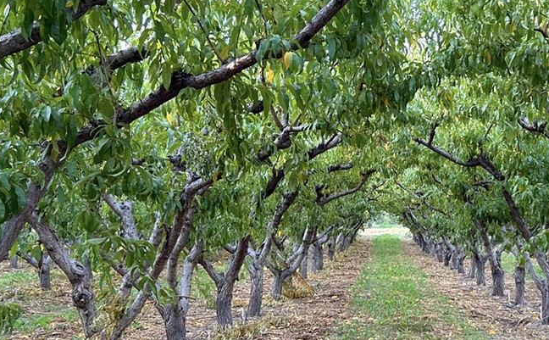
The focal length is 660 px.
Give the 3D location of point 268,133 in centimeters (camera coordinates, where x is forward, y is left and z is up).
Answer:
(673, 4, 37)

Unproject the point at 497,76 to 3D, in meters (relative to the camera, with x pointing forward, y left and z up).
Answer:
(6.46, -2.27, 0.95)

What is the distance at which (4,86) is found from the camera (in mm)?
3794

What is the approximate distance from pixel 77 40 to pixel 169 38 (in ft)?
1.51

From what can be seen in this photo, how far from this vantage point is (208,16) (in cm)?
425

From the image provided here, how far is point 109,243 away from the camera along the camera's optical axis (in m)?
4.50

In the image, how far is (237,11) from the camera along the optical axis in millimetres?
3690

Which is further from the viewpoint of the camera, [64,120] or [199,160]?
[199,160]

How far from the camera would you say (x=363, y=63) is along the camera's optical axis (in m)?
4.50

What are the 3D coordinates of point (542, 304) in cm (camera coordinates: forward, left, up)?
(1261, -533, -269)

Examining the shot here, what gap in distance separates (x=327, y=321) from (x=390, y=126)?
6.96m

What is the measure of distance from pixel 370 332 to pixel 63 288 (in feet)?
35.7

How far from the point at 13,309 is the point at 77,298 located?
2.26 metres

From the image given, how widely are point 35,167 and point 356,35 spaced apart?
1870 millimetres

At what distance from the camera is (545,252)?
12.6 metres

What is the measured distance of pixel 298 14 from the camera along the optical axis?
3.81 m

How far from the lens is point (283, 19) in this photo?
3.61m

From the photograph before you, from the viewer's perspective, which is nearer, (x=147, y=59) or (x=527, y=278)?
(x=147, y=59)

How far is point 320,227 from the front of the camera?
21.6 m

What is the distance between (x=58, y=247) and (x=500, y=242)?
507 inches

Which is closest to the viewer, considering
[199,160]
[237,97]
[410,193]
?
[237,97]

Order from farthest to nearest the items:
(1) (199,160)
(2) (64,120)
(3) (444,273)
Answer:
(3) (444,273) > (1) (199,160) > (2) (64,120)
